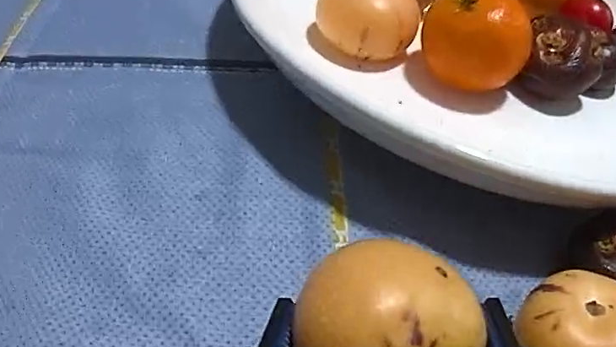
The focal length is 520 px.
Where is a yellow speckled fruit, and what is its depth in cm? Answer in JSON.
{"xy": [389, 325], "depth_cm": 9.5}
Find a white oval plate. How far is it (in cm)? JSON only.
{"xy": [606, 161], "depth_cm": 20.3}
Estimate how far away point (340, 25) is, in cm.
19.8
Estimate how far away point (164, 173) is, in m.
0.165
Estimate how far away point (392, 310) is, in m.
0.096
